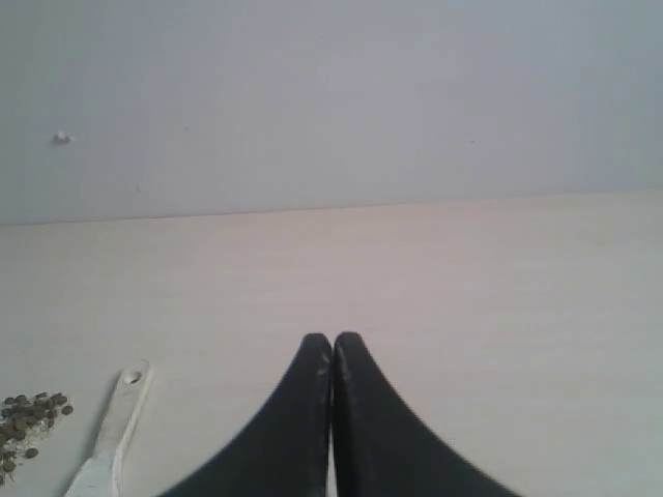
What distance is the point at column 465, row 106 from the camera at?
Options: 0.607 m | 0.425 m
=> 0.607 m
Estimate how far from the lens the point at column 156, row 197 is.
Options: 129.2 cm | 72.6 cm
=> 72.6 cm
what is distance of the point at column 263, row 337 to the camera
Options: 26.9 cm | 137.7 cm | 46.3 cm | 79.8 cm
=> 46.3 cm
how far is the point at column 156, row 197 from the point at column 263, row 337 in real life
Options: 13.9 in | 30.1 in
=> 13.9 in
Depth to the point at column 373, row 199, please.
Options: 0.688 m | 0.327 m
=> 0.688 m
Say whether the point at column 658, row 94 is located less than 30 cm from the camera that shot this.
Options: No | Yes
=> No
